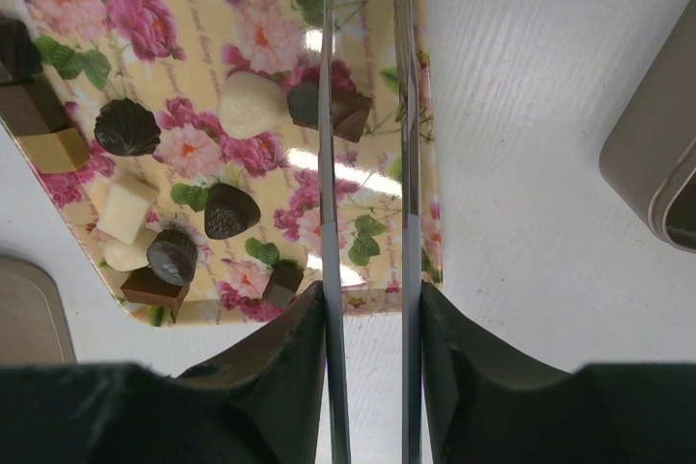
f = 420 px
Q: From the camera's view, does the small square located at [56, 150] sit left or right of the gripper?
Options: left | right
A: left
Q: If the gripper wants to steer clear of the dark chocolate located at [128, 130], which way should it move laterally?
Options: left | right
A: right
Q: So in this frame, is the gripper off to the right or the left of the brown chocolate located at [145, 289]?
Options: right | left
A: right
